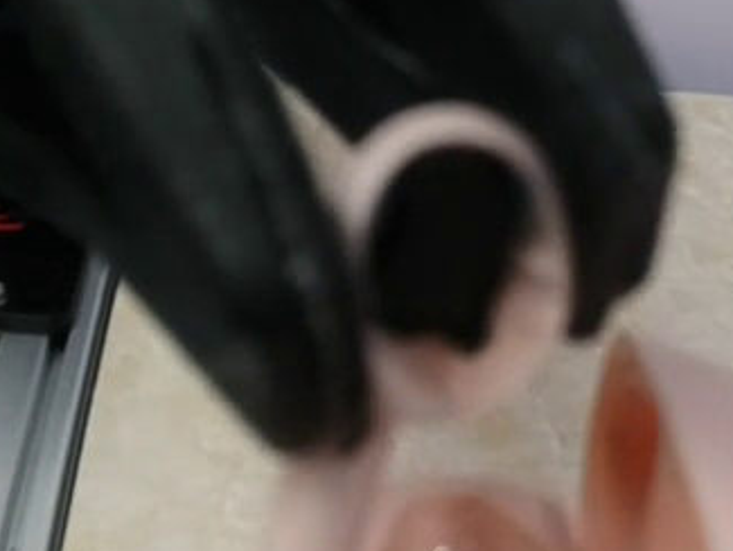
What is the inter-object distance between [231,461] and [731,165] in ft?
1.240

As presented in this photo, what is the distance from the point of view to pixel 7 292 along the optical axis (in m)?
0.507

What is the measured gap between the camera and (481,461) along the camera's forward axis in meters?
0.464

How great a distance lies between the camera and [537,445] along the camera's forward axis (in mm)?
475

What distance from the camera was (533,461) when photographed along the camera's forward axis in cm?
46.7

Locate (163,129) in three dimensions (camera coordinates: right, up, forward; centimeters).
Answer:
(-1.0, 0.7, 5.4)

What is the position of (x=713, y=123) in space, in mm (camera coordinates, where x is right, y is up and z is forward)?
(224, 97, 715)

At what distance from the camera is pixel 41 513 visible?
16.63 inches

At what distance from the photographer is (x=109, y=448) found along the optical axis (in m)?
0.452

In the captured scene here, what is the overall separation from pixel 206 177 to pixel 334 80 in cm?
3.6

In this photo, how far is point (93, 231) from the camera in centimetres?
8.1

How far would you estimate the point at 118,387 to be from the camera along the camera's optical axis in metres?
0.480

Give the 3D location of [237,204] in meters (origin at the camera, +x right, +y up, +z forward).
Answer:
(-0.006, 0.003, 0.054)

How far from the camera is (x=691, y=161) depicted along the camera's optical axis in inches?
26.53
